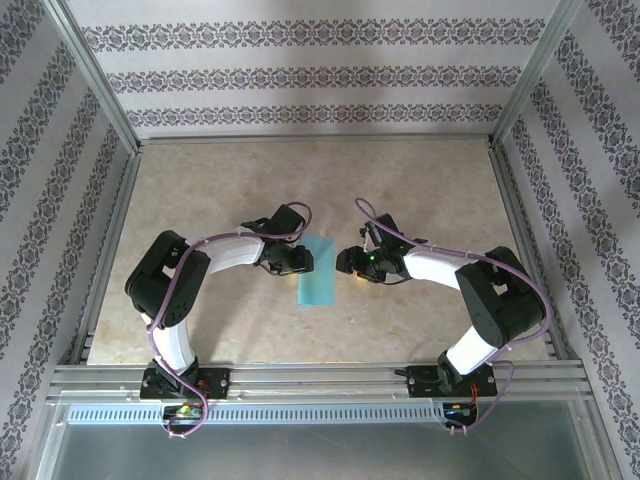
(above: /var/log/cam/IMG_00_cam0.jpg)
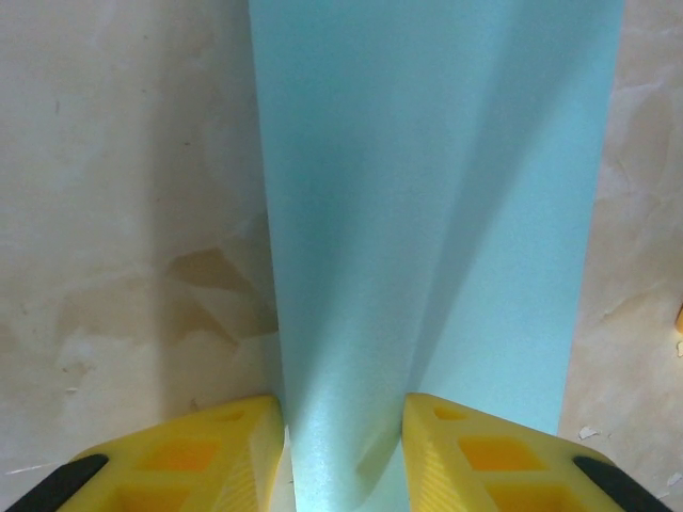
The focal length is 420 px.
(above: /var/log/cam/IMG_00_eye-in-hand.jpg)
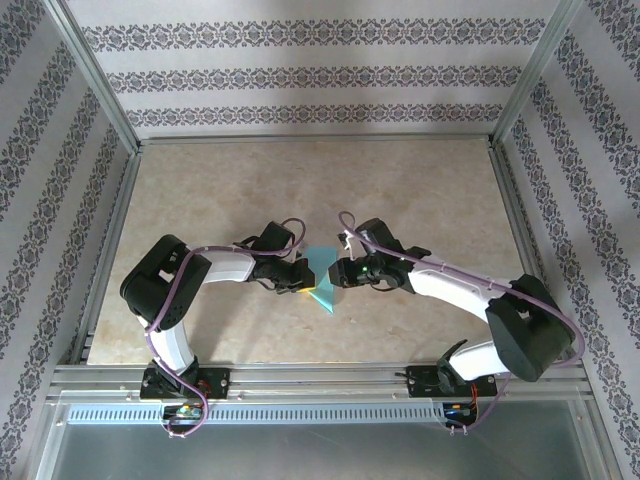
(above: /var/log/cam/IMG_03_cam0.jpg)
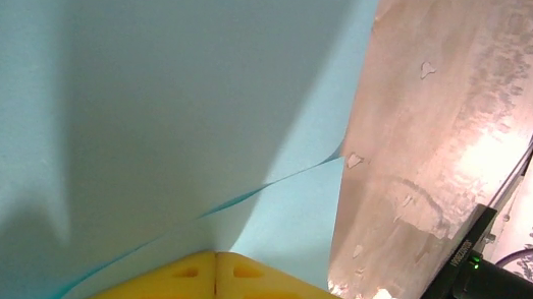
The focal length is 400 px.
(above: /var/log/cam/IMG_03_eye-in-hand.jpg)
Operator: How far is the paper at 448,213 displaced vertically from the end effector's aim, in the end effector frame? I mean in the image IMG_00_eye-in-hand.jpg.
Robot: 4.1 centimeters up
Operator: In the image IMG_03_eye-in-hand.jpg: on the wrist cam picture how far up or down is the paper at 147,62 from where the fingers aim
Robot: 5.3 centimeters up
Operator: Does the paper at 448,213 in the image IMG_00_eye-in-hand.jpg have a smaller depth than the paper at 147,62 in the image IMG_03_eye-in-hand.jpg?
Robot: no
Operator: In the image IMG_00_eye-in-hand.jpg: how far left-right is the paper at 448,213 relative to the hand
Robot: 2.4 centimeters right
